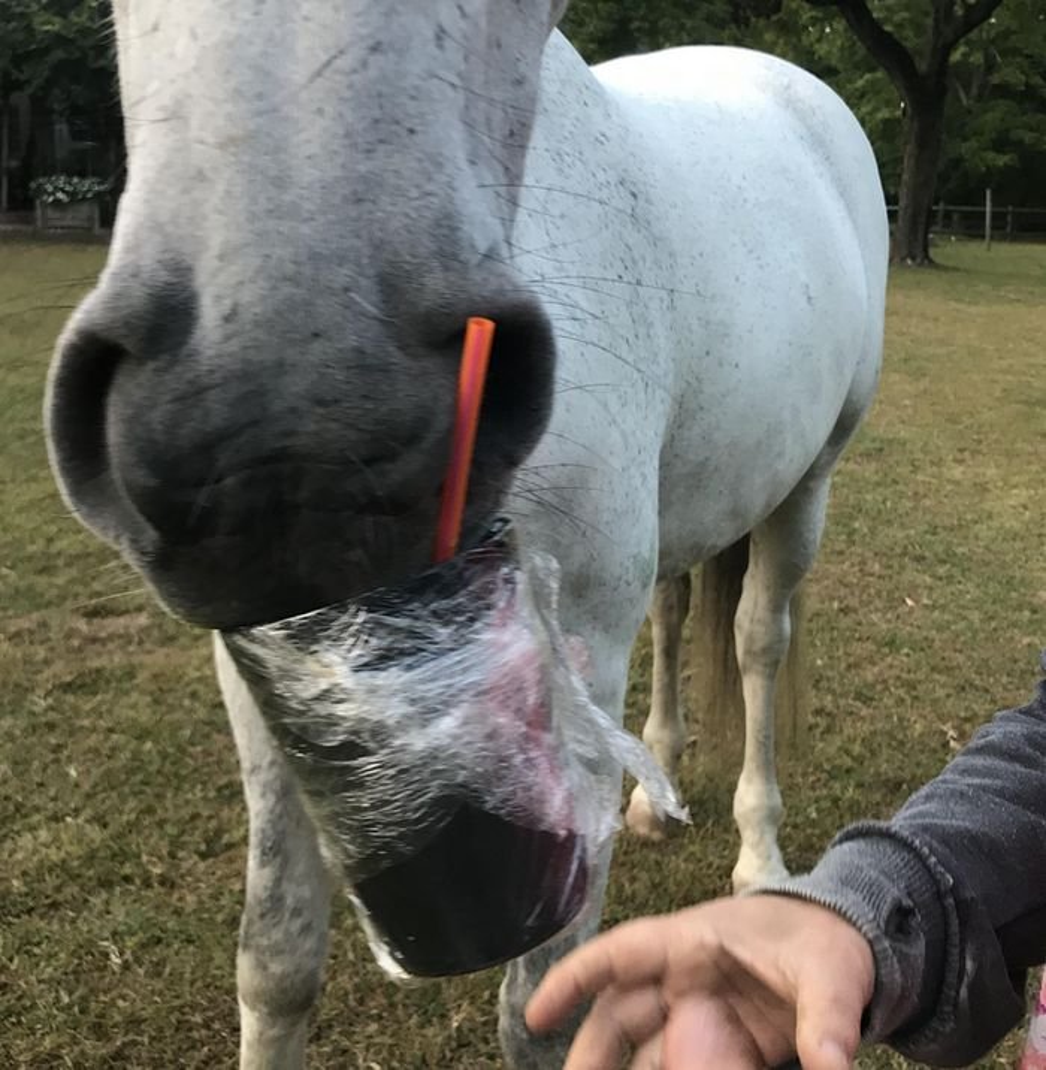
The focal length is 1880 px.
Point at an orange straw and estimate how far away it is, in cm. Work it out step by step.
Position in the image: (465, 434)
Endpoints: (444, 559), (483, 320)
Size in pixels = sqrt((483 - 444)^2 + (559 - 320)^2) = 242 px
True size: about 7.3 cm
Depth = focal length * true size / size in pixels = 1880 * 7.3 / 242 = 56.7 cm
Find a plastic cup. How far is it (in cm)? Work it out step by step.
Position in the image: (455, 837)
Endpoints: (374, 595), (490, 963)
Size in pixels = sqrt((490 - 374)^2 + (963 - 595)^2) = 386 px
True size: about 13.7 cm
Depth = focal length * true size / size in pixels = 1880 * 13.7 / 386 = 66.7 cm
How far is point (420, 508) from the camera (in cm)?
57.0
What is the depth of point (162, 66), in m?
0.590
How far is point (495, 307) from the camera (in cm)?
57.0
